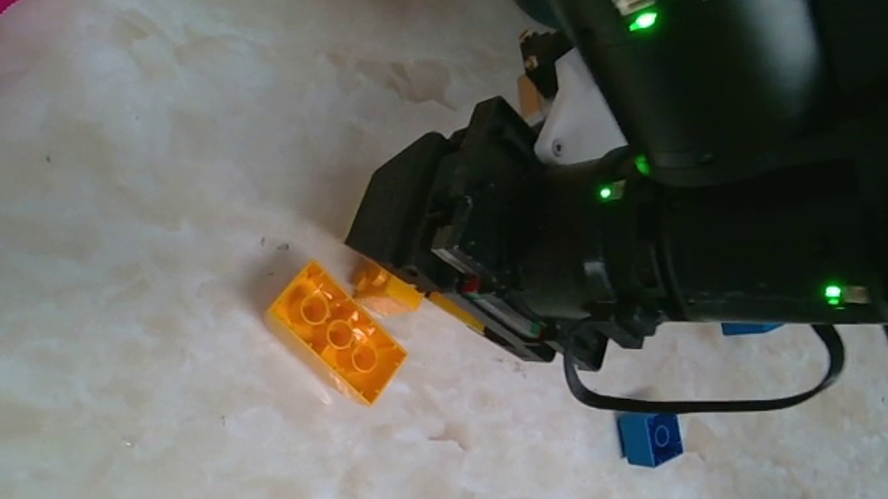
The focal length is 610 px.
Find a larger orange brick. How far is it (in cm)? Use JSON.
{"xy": [335, 332], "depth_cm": 26.9}
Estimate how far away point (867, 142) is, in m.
0.126
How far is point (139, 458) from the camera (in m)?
0.242
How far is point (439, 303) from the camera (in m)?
0.291
